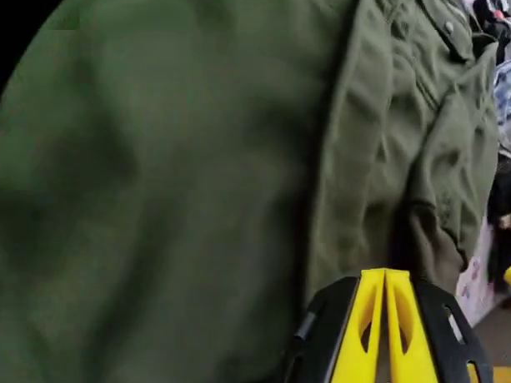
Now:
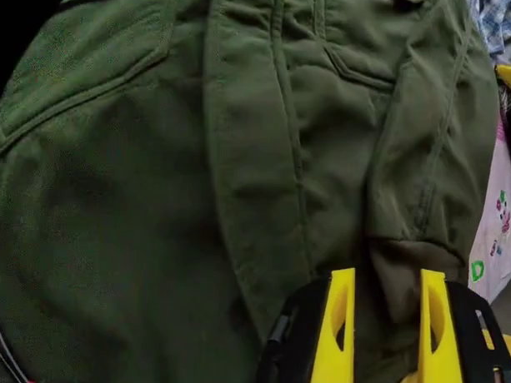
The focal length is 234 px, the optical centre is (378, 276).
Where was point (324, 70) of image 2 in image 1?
[410, 66]
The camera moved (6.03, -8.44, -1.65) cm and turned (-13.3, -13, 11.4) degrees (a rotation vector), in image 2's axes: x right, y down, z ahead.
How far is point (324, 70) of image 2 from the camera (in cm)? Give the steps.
Same point in image 1: (410, 66)
Lens distortion: too large to triangulate
Depth by eye ≈ 13.5 cm
